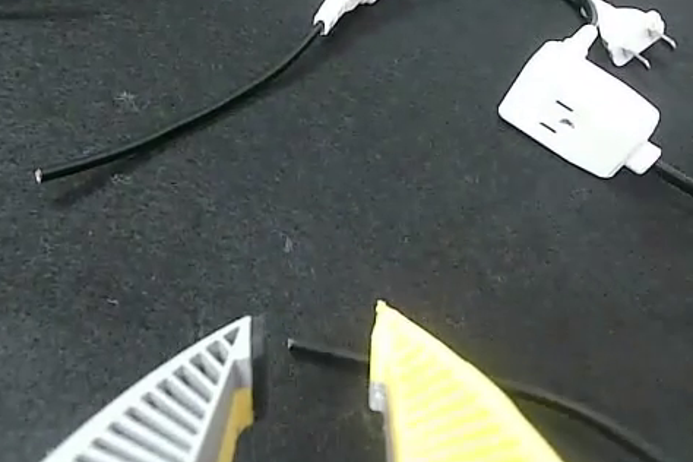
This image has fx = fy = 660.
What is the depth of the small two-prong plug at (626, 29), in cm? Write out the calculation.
Actual span ≈ 2.7 cm
Opposite edges: (602, 42), (660, 13)
Span in pixels = √((660 - 602)² + (42 - 13)²) = 65 px
Depth = focal length · actual span / span in pixels = 660 · 2.7 / 65 = 27.4 cm
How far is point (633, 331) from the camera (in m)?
0.210
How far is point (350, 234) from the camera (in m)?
0.218
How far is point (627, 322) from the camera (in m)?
0.211
